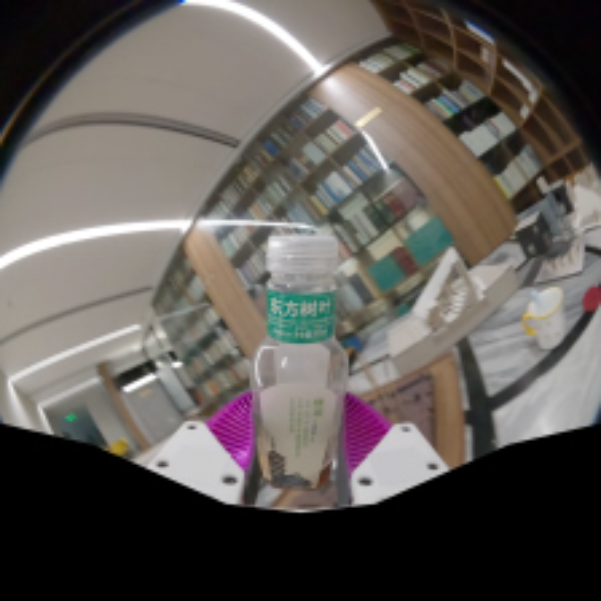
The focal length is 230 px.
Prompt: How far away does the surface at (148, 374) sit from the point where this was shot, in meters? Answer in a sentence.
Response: Seen from the camera, the surface at (148, 374) lies at a depth of 5.867m.

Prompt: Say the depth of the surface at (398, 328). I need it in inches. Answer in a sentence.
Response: The surface at (398, 328) has a depth from the camera of 37.0in.

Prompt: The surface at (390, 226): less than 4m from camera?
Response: Yes

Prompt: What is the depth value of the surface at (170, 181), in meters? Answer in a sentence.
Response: The camera sees the surface at (170, 181) at a depth of 2.334m.

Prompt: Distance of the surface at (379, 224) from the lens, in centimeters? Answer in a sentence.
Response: Looking through the camera, the surface at (379, 224) is about 204.9cm away.

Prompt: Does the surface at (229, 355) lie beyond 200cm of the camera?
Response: Yes

